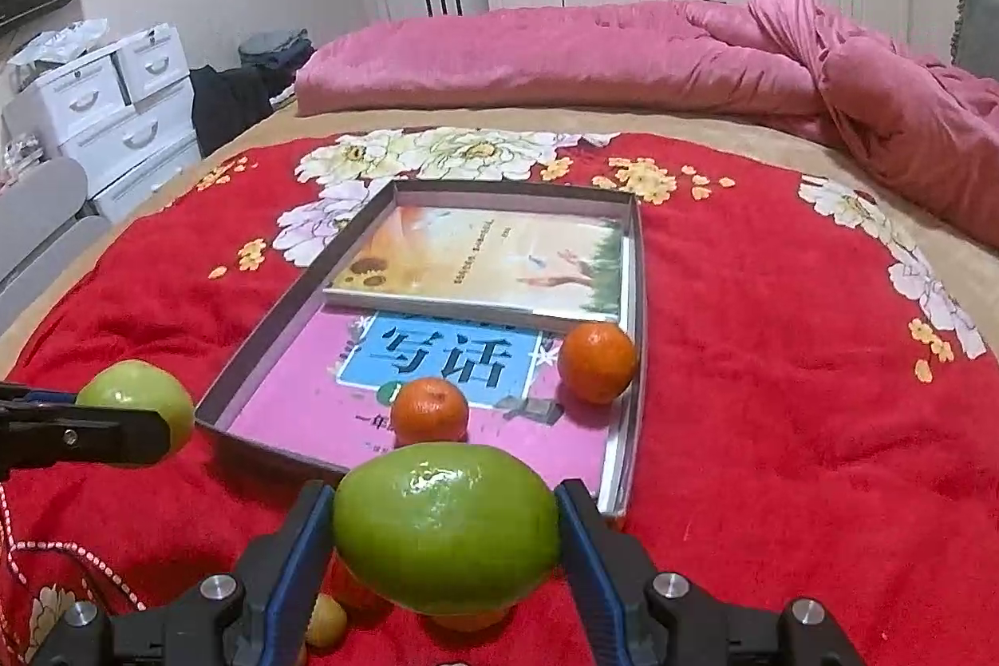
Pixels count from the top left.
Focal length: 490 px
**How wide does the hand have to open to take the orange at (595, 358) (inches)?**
around 1.6 inches

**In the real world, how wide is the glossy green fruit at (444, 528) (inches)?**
around 2.0 inches

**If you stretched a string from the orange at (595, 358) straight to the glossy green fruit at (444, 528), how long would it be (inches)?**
around 6.4 inches

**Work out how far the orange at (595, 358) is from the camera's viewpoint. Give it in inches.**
around 9.4 inches

